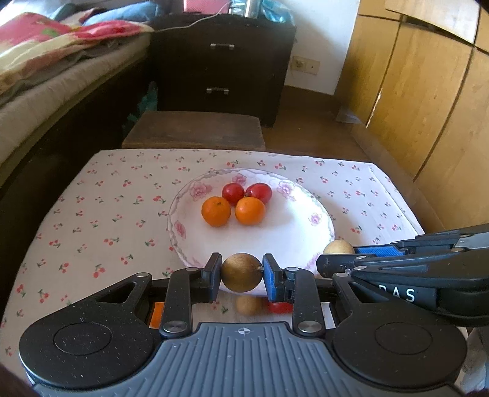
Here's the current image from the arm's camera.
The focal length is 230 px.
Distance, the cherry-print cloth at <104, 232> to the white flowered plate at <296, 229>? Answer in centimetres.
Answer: about 24 centimetres
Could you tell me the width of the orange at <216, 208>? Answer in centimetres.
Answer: about 3 centimetres
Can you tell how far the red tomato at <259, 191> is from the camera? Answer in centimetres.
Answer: about 28 centimetres
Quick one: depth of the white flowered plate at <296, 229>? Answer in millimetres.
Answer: about 277 millimetres
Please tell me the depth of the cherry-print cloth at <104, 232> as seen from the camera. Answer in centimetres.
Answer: about 24 centimetres
